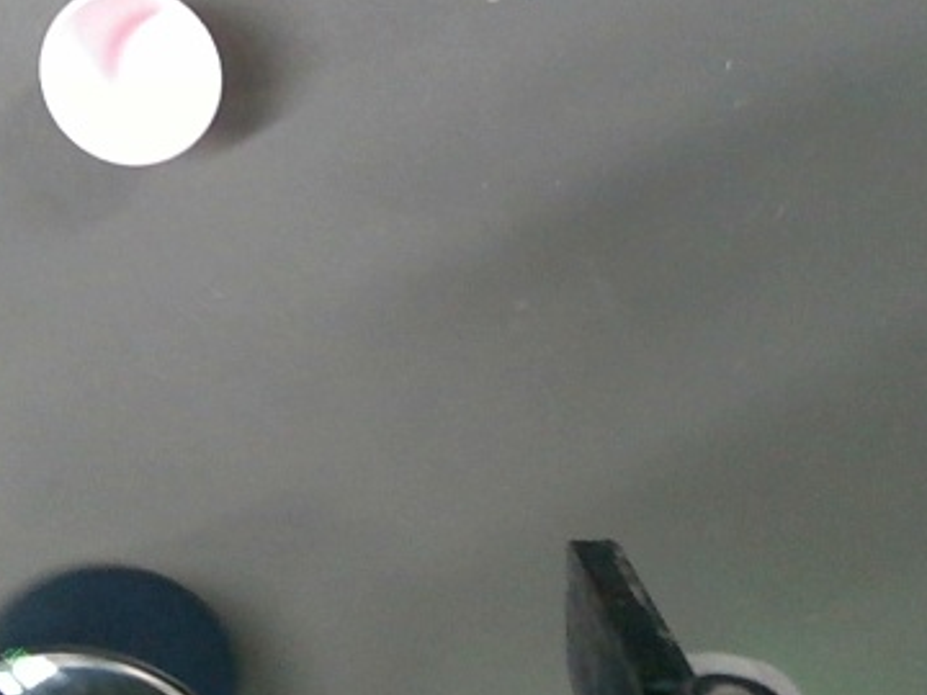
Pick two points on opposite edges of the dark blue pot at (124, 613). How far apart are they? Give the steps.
Real span ≈ 13.1 cm
Opposite edges: (22, 592), (239, 667)
Span in the image = √((239 - 22)² + (667 - 592)²) = 230 px
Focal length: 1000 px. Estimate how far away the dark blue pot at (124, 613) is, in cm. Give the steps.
Depth = focal length × real span / span in the image = 1000 × 13.1 / 230 = 57.0 cm
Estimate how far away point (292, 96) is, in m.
0.504
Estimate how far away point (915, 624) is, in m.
0.604
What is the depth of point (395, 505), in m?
0.566
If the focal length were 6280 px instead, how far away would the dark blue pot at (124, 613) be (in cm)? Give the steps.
Depth = focal length × real span / span in the image = 6280 × 13.1 / 230 = 357.7 cm
